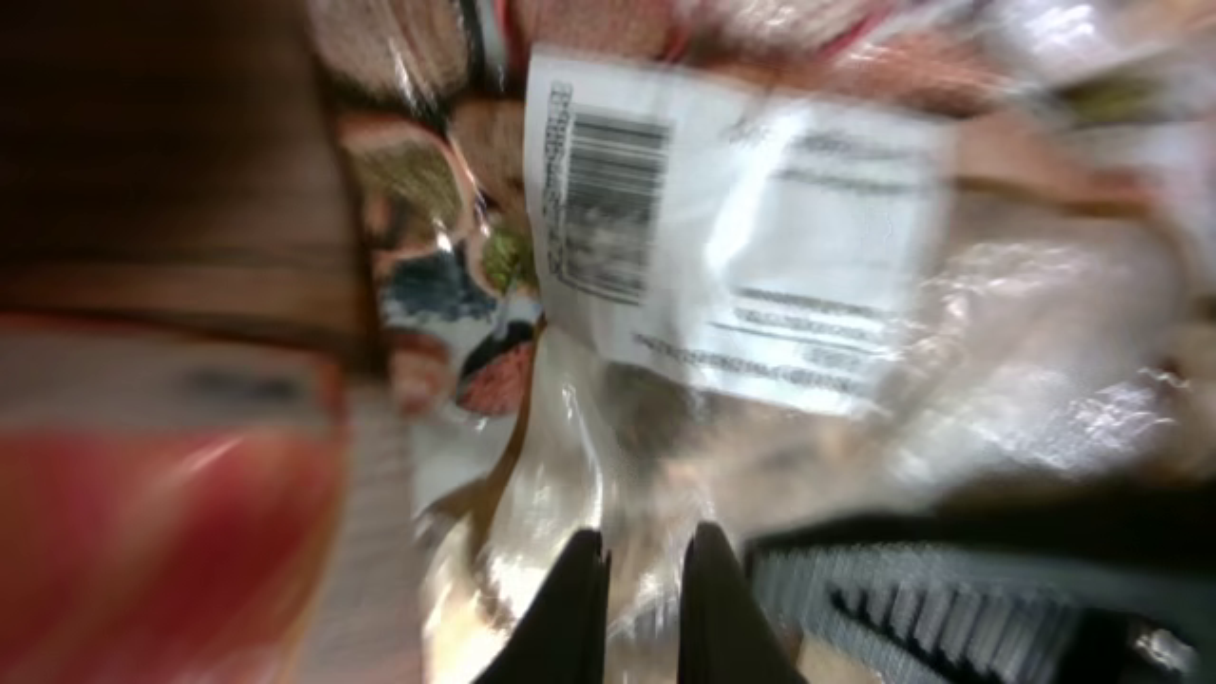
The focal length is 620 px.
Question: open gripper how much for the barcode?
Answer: 1.4 cm

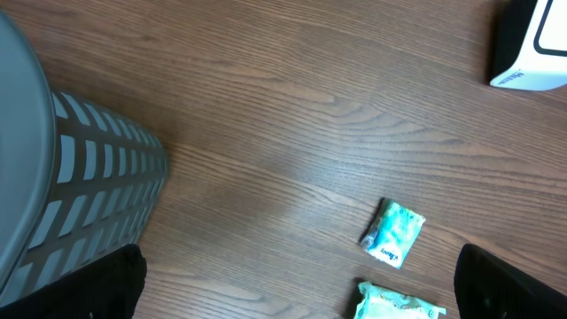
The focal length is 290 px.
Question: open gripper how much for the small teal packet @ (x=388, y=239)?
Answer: 5.3 cm

